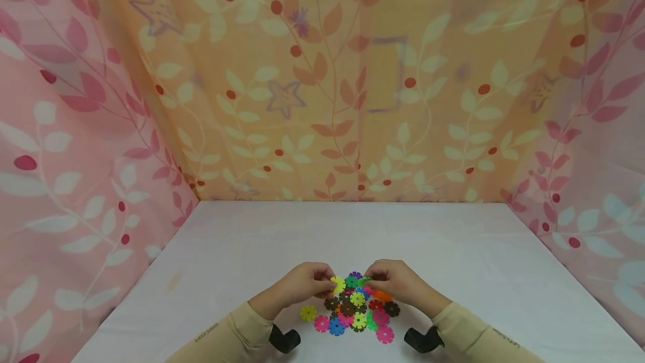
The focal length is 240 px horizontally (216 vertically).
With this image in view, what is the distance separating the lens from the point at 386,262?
0.43m

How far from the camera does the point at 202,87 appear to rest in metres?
0.57

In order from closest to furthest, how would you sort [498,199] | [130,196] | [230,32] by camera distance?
[230,32] < [130,196] < [498,199]

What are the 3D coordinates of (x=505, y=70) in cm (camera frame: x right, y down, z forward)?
(39.6, -26.8, 51.3)

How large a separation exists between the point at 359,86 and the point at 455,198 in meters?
0.51

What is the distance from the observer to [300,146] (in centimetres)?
66.1

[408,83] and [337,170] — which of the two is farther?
[337,170]

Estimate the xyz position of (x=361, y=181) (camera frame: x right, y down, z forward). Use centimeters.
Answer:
(11.9, -0.1, 74.7)

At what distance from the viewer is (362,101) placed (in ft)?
1.88

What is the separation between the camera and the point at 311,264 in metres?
0.45

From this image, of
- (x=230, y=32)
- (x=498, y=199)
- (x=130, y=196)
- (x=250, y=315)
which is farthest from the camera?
(x=498, y=199)

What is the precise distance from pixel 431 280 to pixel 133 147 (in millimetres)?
773

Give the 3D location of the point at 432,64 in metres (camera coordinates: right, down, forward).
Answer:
(0.238, -0.283, 0.516)

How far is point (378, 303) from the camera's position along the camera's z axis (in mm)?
494

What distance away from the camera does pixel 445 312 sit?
0.35 meters

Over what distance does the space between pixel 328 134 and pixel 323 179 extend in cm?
16.7

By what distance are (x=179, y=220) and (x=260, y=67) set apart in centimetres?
53.2

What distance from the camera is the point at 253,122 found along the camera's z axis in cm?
62.3

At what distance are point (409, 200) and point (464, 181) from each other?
0.17 metres

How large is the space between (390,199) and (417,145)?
0.740ft

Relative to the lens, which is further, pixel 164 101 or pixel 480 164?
pixel 480 164

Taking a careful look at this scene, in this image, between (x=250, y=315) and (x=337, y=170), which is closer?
(x=250, y=315)

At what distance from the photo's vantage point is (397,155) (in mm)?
668
